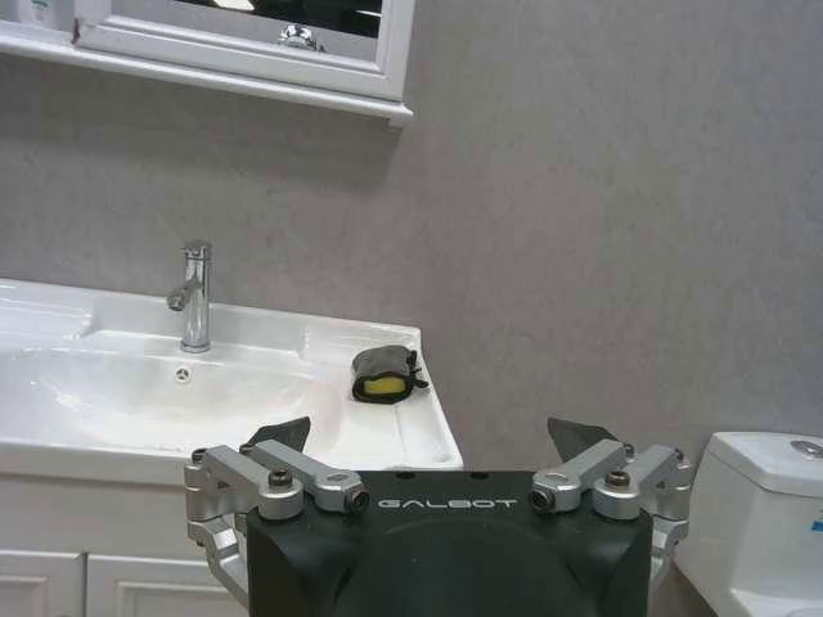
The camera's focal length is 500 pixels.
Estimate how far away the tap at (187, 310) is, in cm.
75.7
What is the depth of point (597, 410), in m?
0.900
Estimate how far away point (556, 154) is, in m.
0.753
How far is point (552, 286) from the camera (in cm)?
81.9
